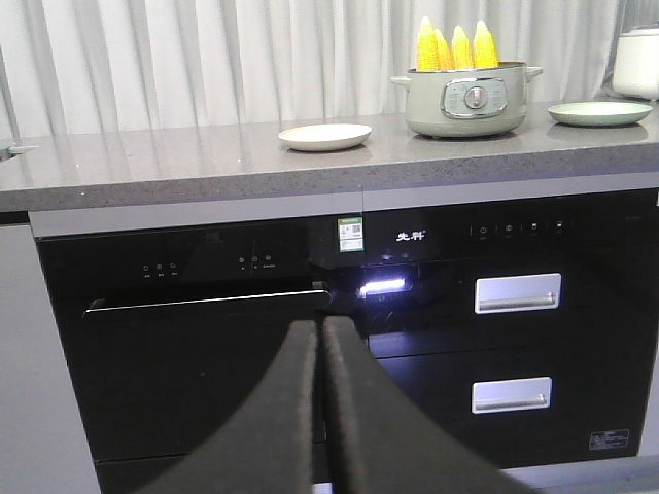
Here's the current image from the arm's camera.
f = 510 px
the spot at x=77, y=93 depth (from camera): 147.7 cm
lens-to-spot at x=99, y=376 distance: 100.1 cm
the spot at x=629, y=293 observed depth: 100.3 cm
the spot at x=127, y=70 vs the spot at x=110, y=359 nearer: the spot at x=110, y=359
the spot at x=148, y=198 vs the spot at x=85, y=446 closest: the spot at x=148, y=198
